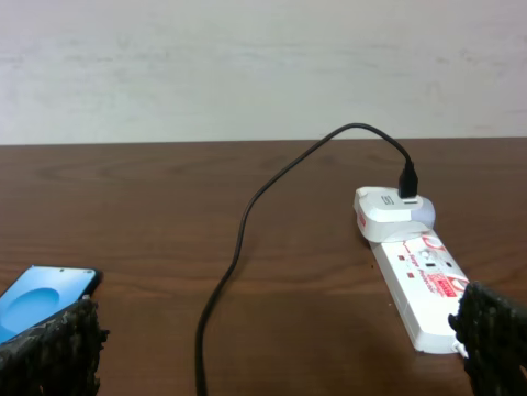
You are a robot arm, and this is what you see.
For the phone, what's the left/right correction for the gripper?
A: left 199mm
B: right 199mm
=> A
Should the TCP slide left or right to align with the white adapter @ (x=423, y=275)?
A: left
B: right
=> B
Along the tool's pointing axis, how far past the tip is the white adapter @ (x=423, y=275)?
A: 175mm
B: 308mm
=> A
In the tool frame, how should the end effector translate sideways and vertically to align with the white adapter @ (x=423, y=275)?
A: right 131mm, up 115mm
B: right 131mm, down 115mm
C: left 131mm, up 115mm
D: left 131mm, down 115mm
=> B
